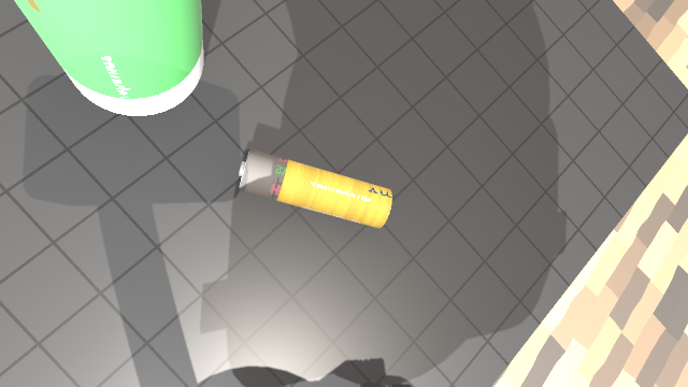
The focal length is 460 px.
What depth does the camera see point (x=632, y=281) at (mm)?
Answer:
194
distance camera the battery at (x=314, y=189)
Give it in mm.
Answer:
150
Estimate the distance from the camera to point (x=297, y=325). Give it in mm.
Answer:
154
Let me know the depth of point (x=630, y=362). Give it in mm.
Answer:
186
What's the distance to point (x=373, y=257) from the camera position (mm)?
Answer:
166
Are the camera and point (x=327, y=100) separated by more than 94 millimetres?
Answer:
yes
is point (x=166, y=174) closer than 70 millimetres to the camera
Answer:
no
